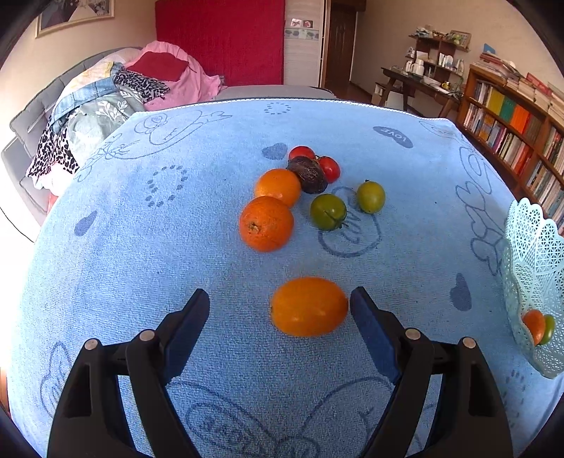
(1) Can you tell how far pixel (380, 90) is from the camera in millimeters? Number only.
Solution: 2228
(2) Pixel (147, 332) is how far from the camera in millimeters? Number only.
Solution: 68
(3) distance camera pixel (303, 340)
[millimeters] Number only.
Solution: 123
